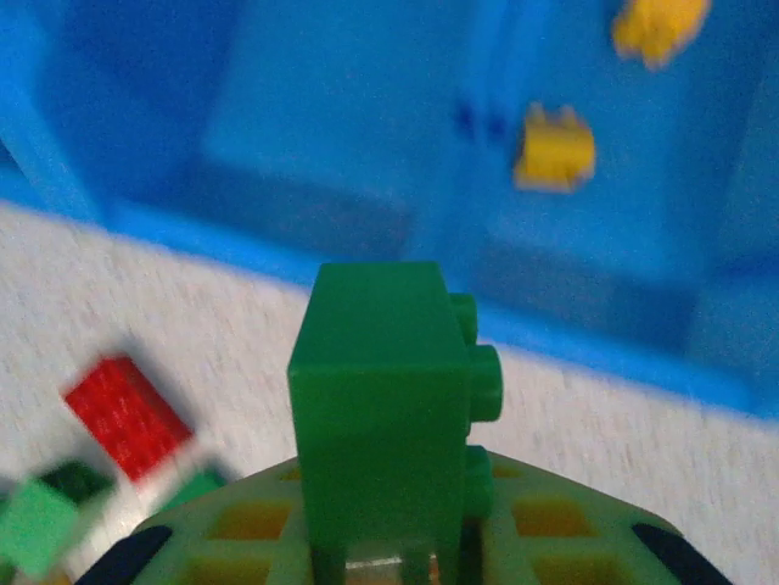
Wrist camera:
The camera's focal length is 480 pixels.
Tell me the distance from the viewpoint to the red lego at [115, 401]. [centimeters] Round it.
24 cm from the camera.
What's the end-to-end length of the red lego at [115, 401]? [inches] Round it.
2 in end to end.
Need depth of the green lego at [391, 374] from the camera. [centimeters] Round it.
Close to 5 cm.
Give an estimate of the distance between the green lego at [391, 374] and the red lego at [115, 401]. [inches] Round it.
Around 10 in.
